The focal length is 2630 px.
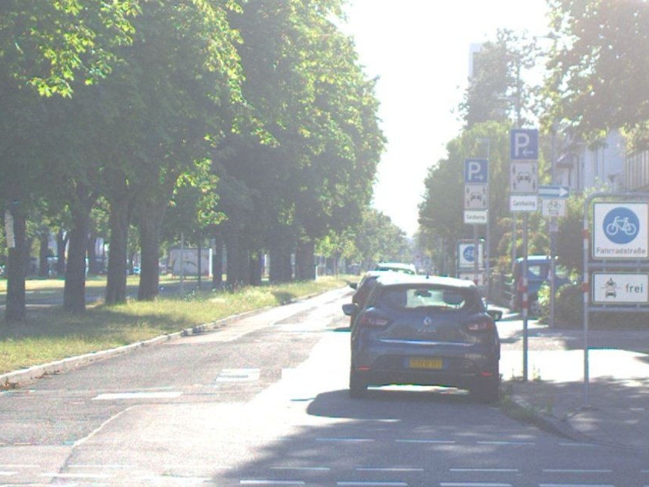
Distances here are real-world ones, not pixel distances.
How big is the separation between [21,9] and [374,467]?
2172cm

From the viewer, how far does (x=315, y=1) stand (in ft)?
228

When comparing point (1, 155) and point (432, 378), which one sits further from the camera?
point (1, 155)

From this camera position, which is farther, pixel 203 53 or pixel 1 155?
pixel 203 53

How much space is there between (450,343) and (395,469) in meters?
10.2

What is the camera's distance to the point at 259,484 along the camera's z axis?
1815cm

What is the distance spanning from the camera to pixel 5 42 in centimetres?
4008

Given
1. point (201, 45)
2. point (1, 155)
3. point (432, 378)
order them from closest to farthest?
point (432, 378)
point (1, 155)
point (201, 45)

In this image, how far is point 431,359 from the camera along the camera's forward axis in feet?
97.9

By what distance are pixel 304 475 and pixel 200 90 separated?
40744mm

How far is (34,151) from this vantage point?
180 ft

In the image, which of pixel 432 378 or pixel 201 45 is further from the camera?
pixel 201 45

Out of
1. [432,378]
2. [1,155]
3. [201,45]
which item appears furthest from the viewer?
[201,45]

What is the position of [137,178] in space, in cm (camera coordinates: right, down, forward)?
(-465, -162, 6537)

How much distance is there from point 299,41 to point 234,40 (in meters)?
10.4

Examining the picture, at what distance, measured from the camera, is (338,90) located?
74280 mm

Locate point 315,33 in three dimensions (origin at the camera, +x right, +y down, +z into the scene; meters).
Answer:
(-0.24, -5.50, 69.55)

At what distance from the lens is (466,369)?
3007 centimetres

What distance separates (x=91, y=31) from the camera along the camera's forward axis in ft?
140

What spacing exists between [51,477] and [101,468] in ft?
3.05

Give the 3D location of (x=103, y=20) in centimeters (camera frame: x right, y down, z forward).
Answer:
(-394, -396, 4687)

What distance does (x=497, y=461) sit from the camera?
68.1ft

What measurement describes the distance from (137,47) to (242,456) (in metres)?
31.8
